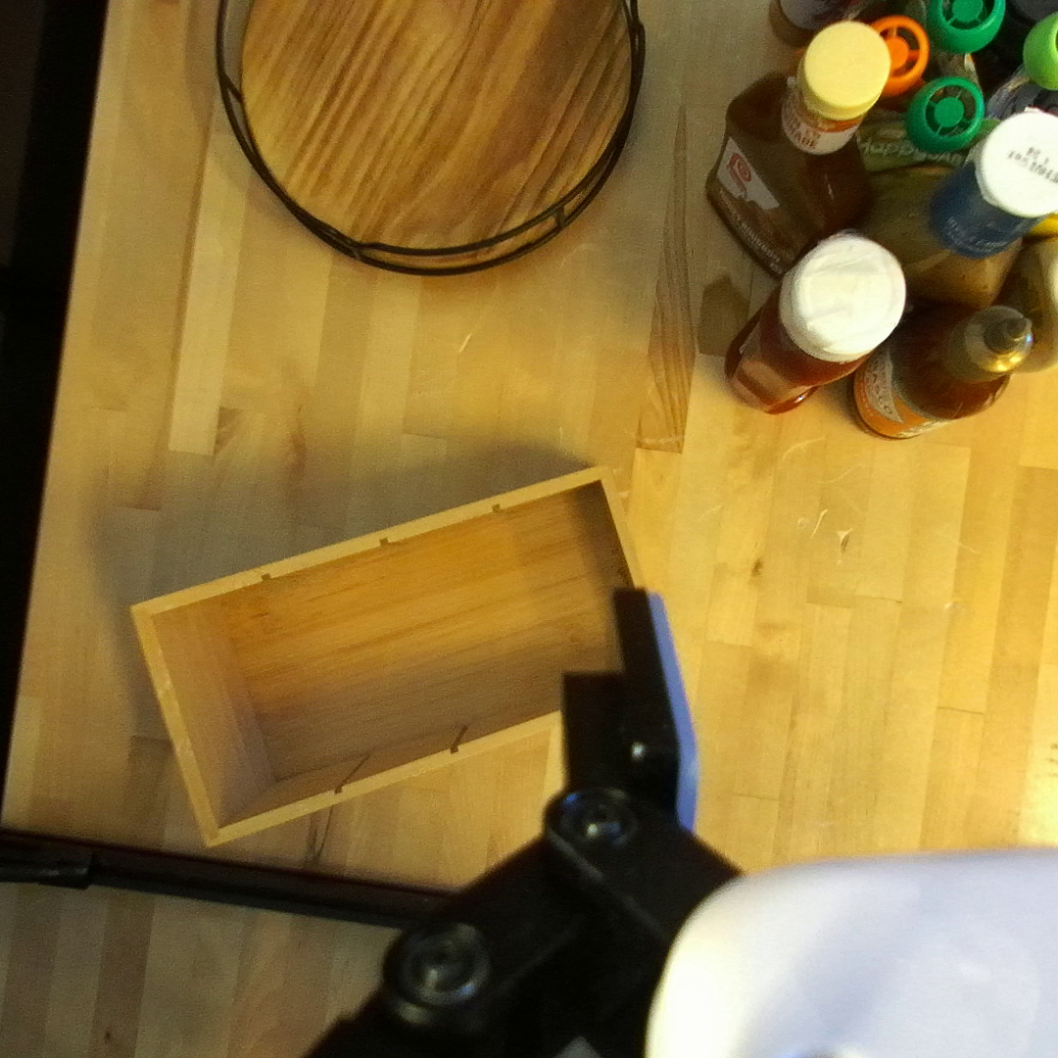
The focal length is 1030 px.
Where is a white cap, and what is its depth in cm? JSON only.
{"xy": [843, 284], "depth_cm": 46.5}
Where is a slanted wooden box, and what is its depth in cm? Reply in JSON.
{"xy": [354, 662], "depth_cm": 61.4}
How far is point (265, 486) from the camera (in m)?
0.625
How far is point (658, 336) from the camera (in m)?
0.616
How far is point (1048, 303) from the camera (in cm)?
48.0
